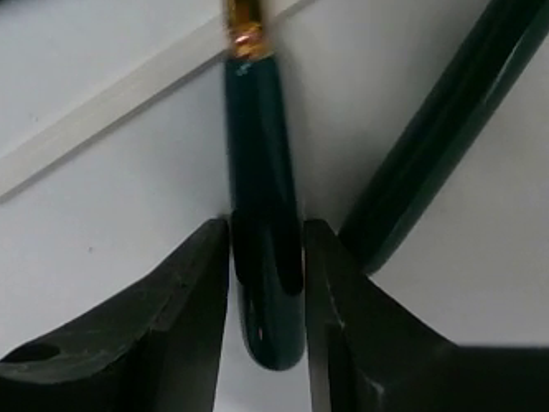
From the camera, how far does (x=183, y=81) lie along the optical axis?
0.13 m

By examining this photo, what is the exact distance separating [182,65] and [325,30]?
0.094 feet

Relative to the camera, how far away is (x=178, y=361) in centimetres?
9.7

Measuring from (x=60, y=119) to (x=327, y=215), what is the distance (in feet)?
0.20

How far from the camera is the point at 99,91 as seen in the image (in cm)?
12.9

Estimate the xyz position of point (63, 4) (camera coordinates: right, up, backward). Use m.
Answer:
(-0.040, 0.038, -0.119)

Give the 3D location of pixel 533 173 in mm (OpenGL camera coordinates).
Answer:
(55, 7, -136)

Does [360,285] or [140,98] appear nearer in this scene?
[360,285]

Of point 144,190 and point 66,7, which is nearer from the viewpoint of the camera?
point 66,7

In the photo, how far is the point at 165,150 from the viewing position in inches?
5.37

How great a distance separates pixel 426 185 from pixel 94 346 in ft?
0.25

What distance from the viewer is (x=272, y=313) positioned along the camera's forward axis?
0.489ft

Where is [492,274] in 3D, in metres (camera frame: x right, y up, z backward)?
(0.051, -0.016, -0.152)

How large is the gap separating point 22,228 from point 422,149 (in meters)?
0.09

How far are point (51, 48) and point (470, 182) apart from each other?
9.0 centimetres

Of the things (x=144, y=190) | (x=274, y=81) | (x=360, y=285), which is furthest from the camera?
(x=144, y=190)

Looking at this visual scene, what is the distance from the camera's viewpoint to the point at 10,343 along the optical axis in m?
0.17

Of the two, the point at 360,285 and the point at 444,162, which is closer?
the point at 360,285

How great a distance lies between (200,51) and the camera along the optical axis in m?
0.12

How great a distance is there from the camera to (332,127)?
132mm

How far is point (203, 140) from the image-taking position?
135mm

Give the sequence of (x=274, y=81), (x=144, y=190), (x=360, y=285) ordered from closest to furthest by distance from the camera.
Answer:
(x=360, y=285) < (x=274, y=81) < (x=144, y=190)

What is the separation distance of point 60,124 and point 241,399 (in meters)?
0.09
